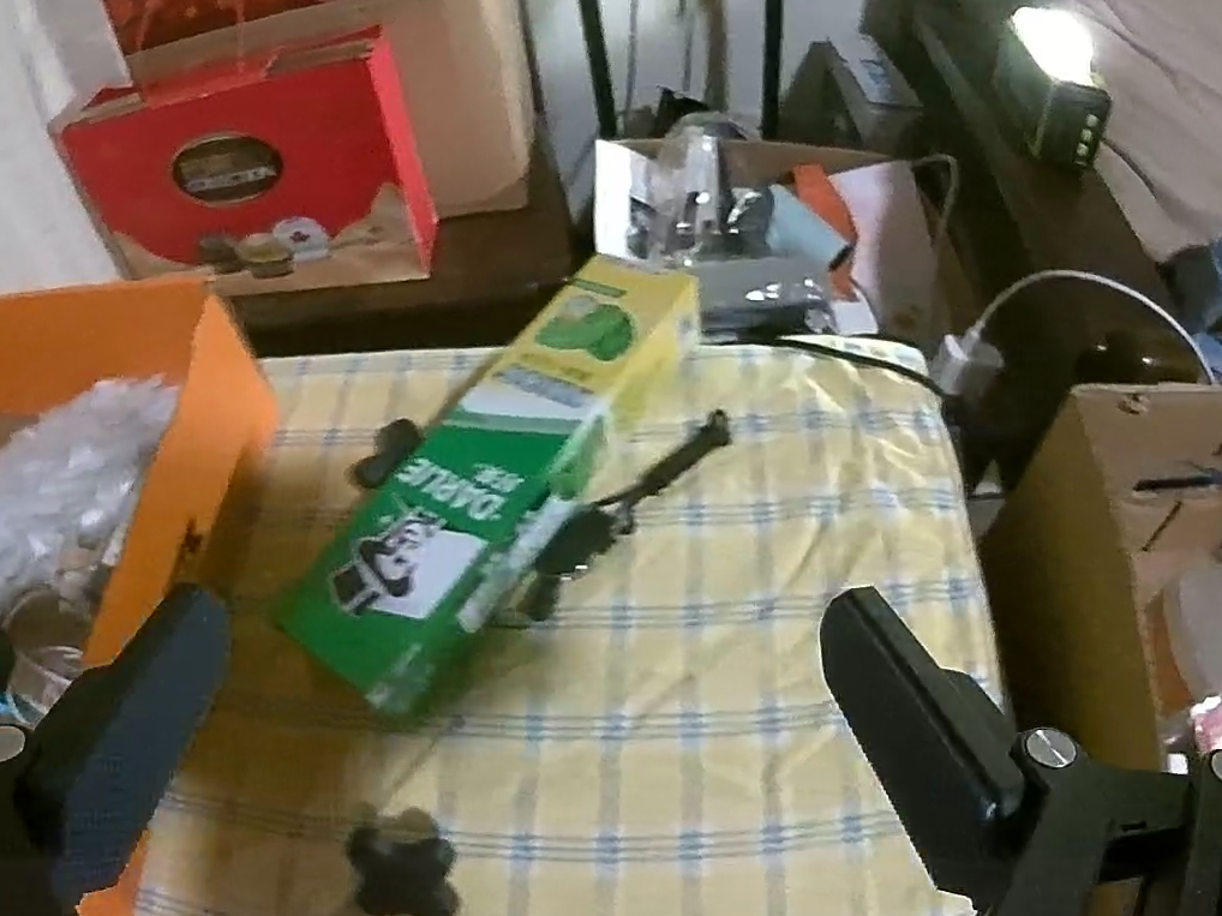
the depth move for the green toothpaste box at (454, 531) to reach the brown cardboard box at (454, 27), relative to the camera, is farther
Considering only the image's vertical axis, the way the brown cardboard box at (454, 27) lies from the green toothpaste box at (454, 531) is up.
